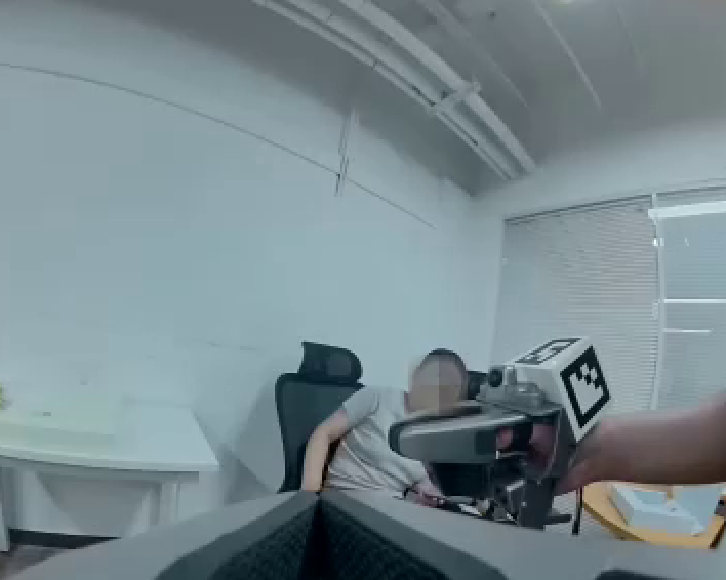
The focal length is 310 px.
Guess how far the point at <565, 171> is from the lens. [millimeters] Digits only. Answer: 2094
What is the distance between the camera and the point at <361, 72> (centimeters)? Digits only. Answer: 201.0
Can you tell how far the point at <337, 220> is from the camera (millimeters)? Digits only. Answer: 1749
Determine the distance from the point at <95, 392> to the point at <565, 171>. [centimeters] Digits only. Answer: 307.9
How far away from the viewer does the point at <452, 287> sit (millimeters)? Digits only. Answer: 2369
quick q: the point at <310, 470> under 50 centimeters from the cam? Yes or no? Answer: No
